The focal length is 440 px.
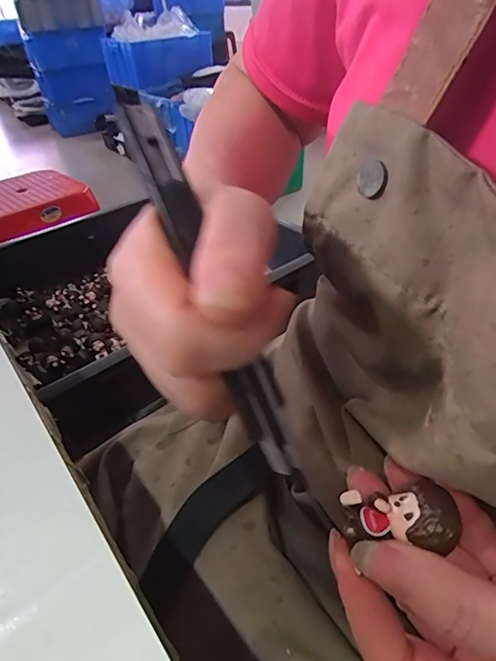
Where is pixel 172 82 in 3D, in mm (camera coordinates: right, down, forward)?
(-363, -1197, 2123)

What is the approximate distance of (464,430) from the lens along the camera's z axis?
5.14 inches

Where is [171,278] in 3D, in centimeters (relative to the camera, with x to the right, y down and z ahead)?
(-2.3, -1.6, 13.2)

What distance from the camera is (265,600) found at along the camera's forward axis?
219 mm

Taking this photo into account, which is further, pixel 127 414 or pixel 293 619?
pixel 127 414

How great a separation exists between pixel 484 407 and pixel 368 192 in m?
0.082

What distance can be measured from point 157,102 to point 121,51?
1.641 feet

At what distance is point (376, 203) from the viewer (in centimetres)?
15.8

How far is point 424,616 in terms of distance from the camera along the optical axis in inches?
5.34

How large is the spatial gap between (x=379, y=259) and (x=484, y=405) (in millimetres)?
65

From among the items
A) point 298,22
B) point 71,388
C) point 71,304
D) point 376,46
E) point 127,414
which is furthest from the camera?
point 71,304

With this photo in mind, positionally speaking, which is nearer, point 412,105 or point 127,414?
point 412,105

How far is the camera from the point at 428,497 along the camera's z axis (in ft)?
0.496

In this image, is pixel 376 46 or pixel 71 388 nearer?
pixel 376 46

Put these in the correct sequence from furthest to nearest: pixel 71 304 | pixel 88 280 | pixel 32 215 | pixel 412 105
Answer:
pixel 32 215
pixel 88 280
pixel 71 304
pixel 412 105

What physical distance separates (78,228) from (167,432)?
550mm

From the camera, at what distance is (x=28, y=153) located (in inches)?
85.66

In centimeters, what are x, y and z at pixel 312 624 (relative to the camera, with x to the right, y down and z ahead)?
(3.2, 14.4, 21.6)

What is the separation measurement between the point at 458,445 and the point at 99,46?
8.578ft

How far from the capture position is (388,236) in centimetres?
15.6

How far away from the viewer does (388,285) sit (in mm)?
163

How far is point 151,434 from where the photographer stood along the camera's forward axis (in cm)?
33.4

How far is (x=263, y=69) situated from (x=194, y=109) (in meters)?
1.925
